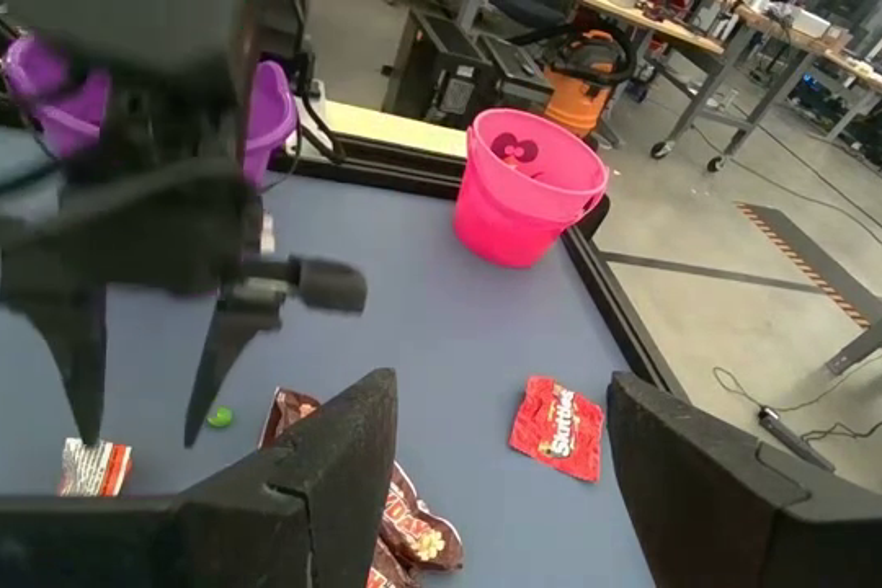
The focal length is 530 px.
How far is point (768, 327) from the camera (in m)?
2.445
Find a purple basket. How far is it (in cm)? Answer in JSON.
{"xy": [25, 57], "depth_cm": 30.9}
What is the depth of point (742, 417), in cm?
190.2
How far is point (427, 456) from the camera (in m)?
0.371
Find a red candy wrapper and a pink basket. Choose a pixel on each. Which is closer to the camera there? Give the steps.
Red candy wrapper: pixel (556, 433), depth ≈ 41.8 cm
Pink basket: pixel (534, 182), depth ≈ 47.7 cm
Compare the depths: 41.8 < 47.7
Closer: red candy wrapper
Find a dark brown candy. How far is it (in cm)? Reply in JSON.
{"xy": [417, 533], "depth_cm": 30.9}
